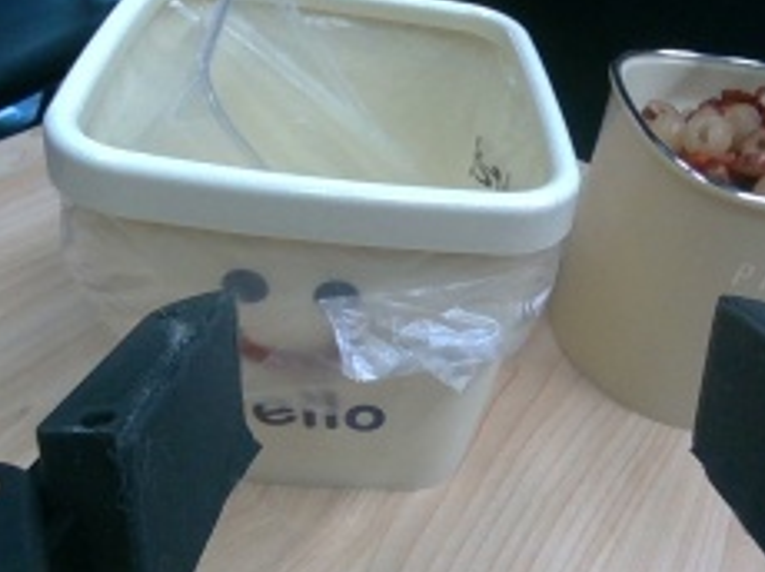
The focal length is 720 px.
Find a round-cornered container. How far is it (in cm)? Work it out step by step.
Pixel: (387, 274)
Opposite edges: (66, 199), (553, 268)
Apparent size = sqrt((553 - 66)^2 + (268 - 199)^2) = 492 px
Physical size: about 14.2 cm
Depth = focal length * physical size / apparent size = 720 * 14.2 / 492 = 20.8 cm
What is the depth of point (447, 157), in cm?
34.4
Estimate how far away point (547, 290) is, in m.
0.23
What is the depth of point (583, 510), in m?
0.30
